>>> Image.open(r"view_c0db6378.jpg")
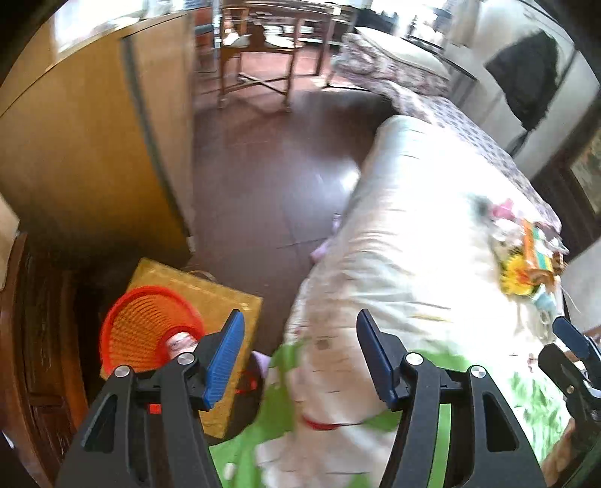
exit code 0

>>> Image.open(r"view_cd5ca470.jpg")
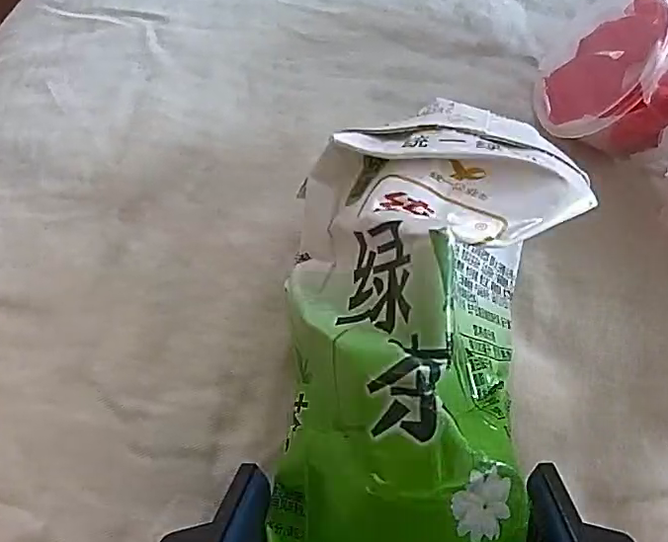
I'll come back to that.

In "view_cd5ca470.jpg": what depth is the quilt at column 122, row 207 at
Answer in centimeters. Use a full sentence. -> Seen from the camera, the quilt at column 122, row 207 lies at a depth of 14.3 cm.
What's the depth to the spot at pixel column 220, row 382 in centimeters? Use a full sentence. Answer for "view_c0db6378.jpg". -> The camera sees the spot at pixel column 220, row 382 at a depth of 7.5 cm.
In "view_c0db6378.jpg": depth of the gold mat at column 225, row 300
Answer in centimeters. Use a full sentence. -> From the lens, the gold mat at column 225, row 300 is about 51.5 cm away.
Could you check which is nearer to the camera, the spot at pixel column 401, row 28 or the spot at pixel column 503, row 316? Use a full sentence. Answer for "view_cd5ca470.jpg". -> The spot at pixel column 401, row 28 and the spot at pixel column 503, row 316 differ in depth, and the closer of them is the spot at pixel column 503, row 316.
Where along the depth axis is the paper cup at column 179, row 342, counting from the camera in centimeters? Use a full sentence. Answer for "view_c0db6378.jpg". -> Seen from the camera, the paper cup at column 179, row 342 lies at a depth of 41.6 cm.
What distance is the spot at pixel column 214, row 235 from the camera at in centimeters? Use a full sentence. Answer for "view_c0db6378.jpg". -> The depth of the spot at pixel column 214, row 235 is 77.3 cm.
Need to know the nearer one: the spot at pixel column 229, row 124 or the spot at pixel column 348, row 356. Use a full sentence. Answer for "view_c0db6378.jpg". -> Of the spot at pixel column 348, row 356 and the spot at pixel column 229, row 124, the one nearer the lens is the spot at pixel column 348, row 356.
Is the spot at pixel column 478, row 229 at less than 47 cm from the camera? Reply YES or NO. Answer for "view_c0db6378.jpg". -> YES
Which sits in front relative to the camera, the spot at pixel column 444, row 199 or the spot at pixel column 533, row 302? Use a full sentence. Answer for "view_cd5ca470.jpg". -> Out of the spot at pixel column 444, row 199 and the spot at pixel column 533, row 302, closest to the camera is the spot at pixel column 444, row 199.
